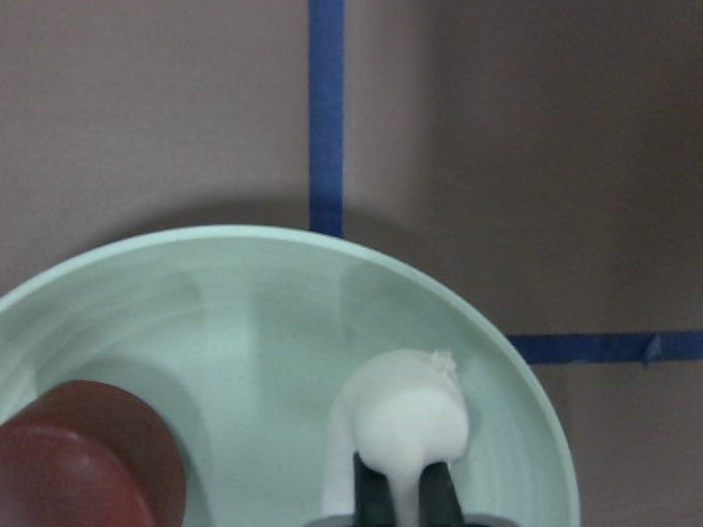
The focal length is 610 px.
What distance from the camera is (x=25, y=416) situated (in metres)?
0.154

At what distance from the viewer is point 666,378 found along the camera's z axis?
0.203 m

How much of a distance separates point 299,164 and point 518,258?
73 mm

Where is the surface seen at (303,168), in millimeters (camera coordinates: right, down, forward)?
(-14, -28, 179)

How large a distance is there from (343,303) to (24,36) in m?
0.113

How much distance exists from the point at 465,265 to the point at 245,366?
74 mm

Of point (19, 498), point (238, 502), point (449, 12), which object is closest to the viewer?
point (19, 498)

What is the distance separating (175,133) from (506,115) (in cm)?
9.6

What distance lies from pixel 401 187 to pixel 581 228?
0.058 meters

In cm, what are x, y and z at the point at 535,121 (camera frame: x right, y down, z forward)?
(5.4, -4.2, 18.3)

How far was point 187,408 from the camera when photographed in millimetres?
186

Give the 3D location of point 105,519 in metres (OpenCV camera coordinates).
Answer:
(-0.062, 0.064, 0.153)

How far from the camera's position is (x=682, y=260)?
0.195m

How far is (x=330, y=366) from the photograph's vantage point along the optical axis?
0.186 meters

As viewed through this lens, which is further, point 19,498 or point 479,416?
point 479,416

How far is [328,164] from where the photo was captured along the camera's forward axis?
18.0 centimetres

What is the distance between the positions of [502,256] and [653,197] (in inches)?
1.97

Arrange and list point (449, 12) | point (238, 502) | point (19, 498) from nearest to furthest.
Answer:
1. point (19, 498)
2. point (449, 12)
3. point (238, 502)

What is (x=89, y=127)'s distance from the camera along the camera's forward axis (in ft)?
0.565

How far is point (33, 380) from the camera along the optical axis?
0.570 ft

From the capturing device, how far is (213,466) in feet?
0.627

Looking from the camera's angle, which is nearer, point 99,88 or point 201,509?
point 99,88
